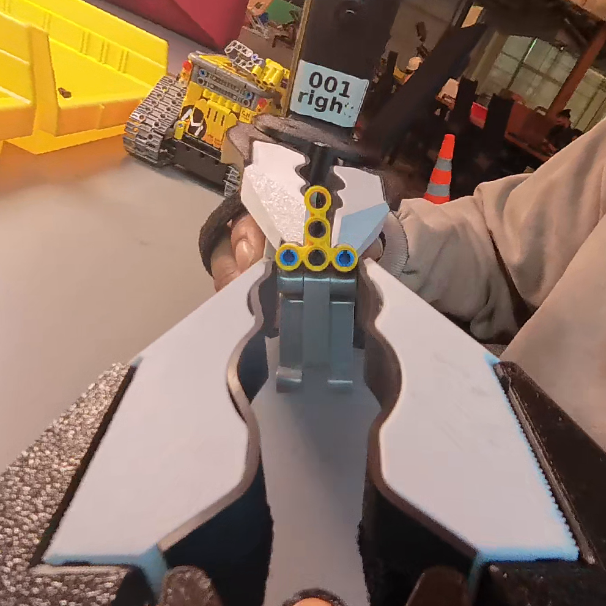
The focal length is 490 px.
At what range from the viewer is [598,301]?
0.262 m

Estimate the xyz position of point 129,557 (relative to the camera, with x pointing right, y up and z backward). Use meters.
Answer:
(-0.022, -0.033, -0.063)

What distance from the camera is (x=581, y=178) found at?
359mm

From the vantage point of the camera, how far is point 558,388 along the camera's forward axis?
0.261 metres

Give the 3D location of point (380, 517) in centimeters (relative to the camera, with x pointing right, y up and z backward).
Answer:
(1.2, -3.2, -7.3)

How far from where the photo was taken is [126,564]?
0.205 ft

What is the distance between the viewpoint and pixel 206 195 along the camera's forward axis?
519 millimetres

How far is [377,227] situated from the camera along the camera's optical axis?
202 mm

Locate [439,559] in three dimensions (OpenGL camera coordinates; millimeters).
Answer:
(19, -35, -65)

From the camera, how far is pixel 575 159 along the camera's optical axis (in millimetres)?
366

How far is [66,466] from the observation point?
75 mm

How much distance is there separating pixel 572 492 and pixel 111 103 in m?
0.513

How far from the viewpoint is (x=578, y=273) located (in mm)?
286
